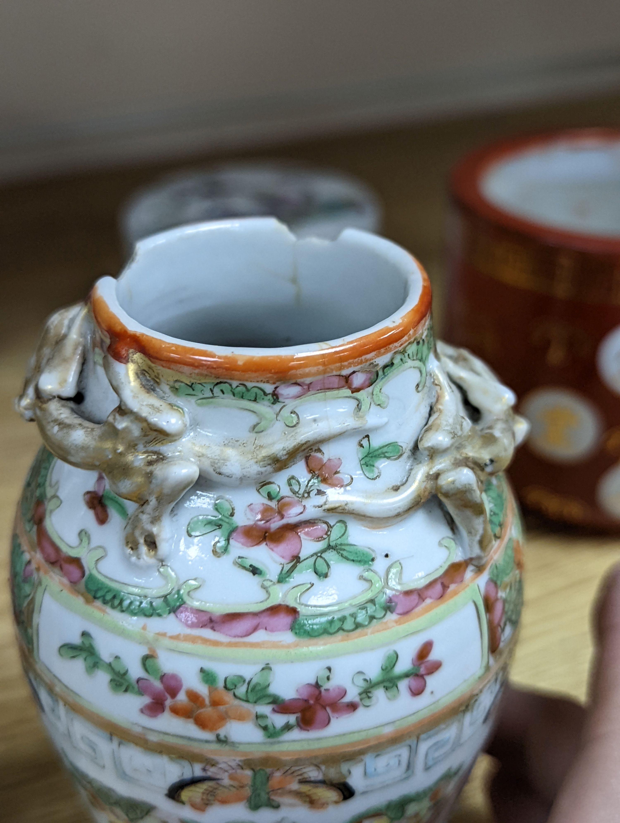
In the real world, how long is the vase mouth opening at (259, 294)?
About 6.5 cm, I think.

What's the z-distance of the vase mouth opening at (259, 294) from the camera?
I'd estimate 27.7 cm.

